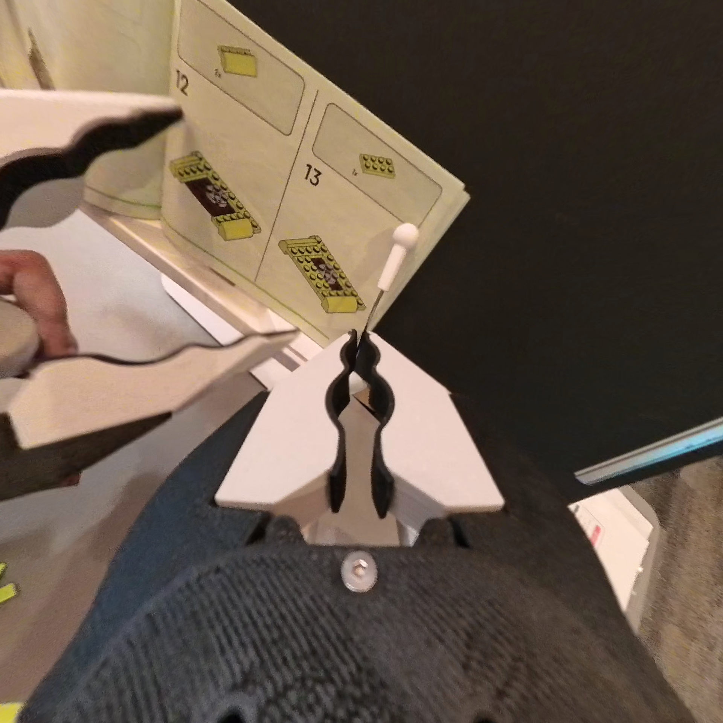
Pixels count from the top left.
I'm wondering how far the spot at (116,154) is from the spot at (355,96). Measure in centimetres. 12.0
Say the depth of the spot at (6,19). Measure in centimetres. 14.2
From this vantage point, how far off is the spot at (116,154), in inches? 5.7
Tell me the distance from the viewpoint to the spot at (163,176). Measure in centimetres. 15.2
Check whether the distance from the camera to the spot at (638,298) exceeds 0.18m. No.
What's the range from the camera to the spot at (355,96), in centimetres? 11.1
